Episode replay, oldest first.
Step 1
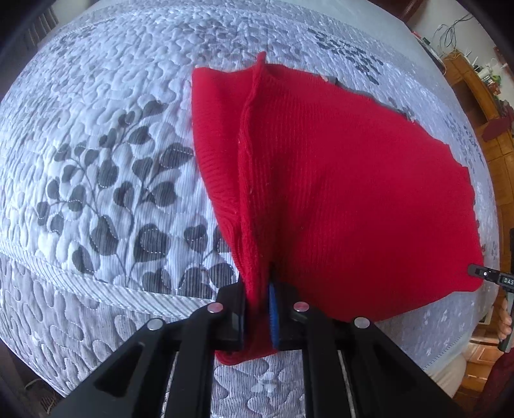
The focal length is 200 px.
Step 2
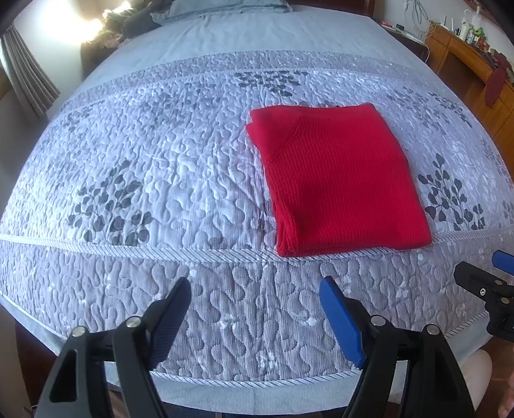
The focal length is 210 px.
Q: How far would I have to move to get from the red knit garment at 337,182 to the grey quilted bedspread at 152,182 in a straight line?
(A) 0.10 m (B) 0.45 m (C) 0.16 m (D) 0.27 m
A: D
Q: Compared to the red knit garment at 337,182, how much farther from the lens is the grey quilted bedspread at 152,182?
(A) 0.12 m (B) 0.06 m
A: B
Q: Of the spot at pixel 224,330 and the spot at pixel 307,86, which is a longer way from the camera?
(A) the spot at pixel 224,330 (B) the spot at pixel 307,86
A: B
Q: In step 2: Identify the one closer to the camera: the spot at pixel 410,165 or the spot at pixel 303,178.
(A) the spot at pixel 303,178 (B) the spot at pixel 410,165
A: A
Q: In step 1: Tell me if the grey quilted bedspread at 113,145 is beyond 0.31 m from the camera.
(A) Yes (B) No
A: B
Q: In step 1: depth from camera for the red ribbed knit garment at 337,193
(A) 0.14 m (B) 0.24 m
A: A
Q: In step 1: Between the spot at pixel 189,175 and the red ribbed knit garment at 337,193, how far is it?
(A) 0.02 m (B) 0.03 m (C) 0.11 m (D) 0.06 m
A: C
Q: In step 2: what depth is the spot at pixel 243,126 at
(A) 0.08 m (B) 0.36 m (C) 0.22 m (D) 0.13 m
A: B
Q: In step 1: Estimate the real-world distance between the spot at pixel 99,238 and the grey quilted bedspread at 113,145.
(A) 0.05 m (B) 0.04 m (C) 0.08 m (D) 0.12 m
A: C
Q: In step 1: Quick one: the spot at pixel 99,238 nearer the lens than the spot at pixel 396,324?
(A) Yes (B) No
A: A
